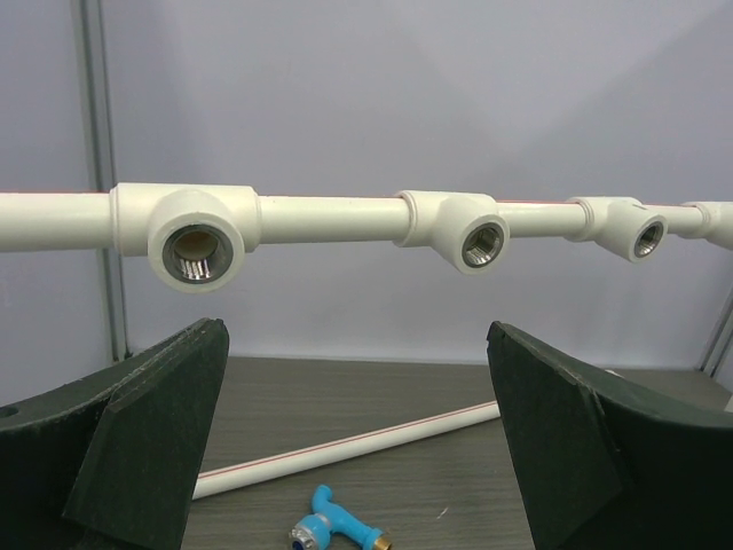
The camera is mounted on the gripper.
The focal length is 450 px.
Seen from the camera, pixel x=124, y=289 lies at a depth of 74cm.
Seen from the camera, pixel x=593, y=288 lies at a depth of 87cm.
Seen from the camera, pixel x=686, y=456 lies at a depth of 6cm.
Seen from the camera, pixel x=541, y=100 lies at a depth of 72cm.
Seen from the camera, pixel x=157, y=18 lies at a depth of 61cm.
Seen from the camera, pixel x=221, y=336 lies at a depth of 14cm.
